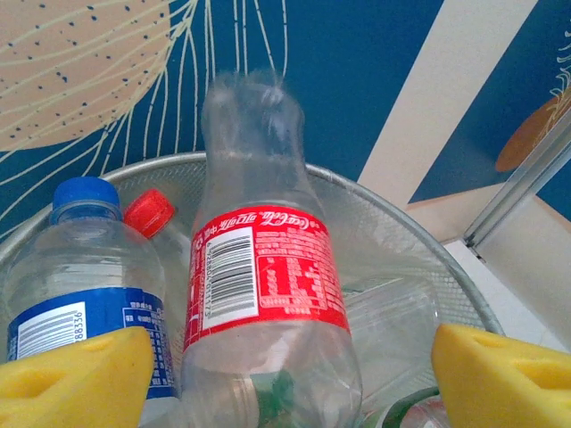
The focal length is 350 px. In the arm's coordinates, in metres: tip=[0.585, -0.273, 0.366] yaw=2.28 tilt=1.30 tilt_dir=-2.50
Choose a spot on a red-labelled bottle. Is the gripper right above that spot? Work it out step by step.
Red-labelled bottle: pixel (263, 286)
Where the gripper would land: (277, 373)
Gap right in the image ≈ -0.007 m
Gap up in the image ≈ 0.026 m
Image right, in the arm's axes = (cos(yaw), sin(yaw)) = (cos(2.28), sin(2.28)) = (-0.651, 0.759)
Image up, in the arm's axes = (-sin(yaw), cos(yaw)) = (-0.759, -0.651)
Move = gap right * image right + gap up * image up = -0.007 * (-0.651, 0.759) + 0.026 * (-0.759, -0.651) = (-0.015, -0.022) m
Goal = tip + move = (0.585, -0.273) + (-0.015, -0.022) = (0.570, -0.295) m
Length of the move = sqrt((-0.015)^2 + (-0.022)^2) = 0.027 m
Lined up (within 0.02 m)? 0.027 >= 0.02, so no
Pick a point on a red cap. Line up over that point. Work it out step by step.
Red cap: pixel (147, 211)
Where the gripper would land: (277, 373)
Gap right in the image ≈ -0.066 m
Gap up in the image ≈ 0.096 m
Image right, in the arm's axes = (cos(yaw), sin(yaw)) = (cos(2.28), sin(2.28)) = (-0.651, 0.759)
Image up, in the arm's axes = (-sin(yaw), cos(yaw)) = (-0.759, -0.651)
Move = gap right * image right + gap up * image up = -0.066 * (-0.651, 0.759) + 0.096 * (-0.759, -0.651) = (-0.030, -0.113) m
Goal = tip + move = (0.585, -0.273) + (-0.030, -0.113) = (0.555, -0.386) m
Length of the move = sqrt((-0.030)^2 + (-0.113)^2) = 0.117 m
Lined up before moving (within 0.02 m)? 0.117 >= 0.02, so no
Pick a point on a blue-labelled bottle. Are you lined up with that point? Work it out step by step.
Blue-labelled bottle: pixel (84, 286)
Where the gripper would land: (277, 373)
Gap right in the image ≈ -0.071 m
Gap up in the image ≈ 0.033 m
Image right, in the arm's axes = (cos(yaw), sin(yaw)) = (cos(2.28), sin(2.28)) = (-0.651, 0.759)
Image up, in the arm's axes = (-sin(yaw), cos(yaw)) = (-0.759, -0.651)
Move = gap right * image right + gap up * image up = -0.071 * (-0.651, 0.759) + 0.033 * (-0.759, -0.651) = (0.021, -0.075) m
Goal = tip + move = (0.585, -0.273) + (0.021, -0.075) = (0.606, -0.348) m
Length of the move = sqrt(0.021^2 + (-0.075)^2) = 0.078 m
Lined up (within 0.02 m)? 0.078 >= 0.02, so no
